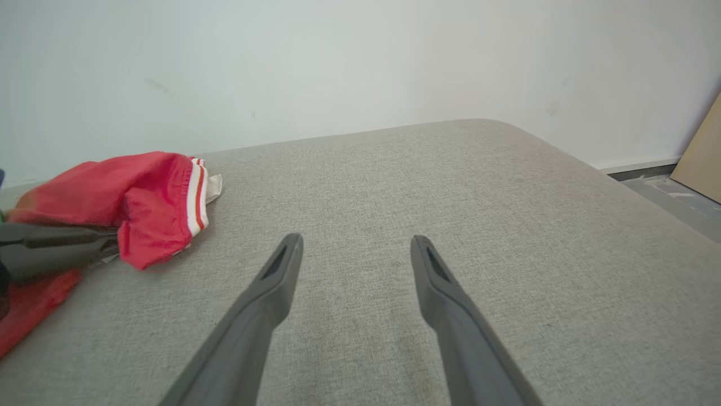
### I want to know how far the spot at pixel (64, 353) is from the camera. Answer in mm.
The depth is 153mm.

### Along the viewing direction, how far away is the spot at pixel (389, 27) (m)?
It's about 0.524m away.

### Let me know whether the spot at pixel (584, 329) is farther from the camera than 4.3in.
Yes.

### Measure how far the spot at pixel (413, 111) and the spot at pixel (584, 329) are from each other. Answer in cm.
The distance is about 54.7cm.

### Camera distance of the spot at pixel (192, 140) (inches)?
Its depth is about 22.9in.

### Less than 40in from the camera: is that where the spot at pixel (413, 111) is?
Yes.

